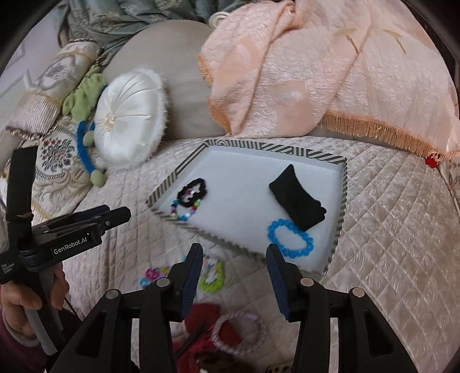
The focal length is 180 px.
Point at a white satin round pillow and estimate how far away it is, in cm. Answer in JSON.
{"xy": [130, 118], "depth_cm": 44.1}
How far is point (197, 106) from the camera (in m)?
0.508
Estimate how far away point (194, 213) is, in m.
0.318
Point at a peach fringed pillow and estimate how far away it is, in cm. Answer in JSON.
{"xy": [285, 77], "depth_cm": 33.0}
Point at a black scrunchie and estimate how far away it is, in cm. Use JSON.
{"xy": [198, 194], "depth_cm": 33.2}
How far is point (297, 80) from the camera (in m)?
0.320
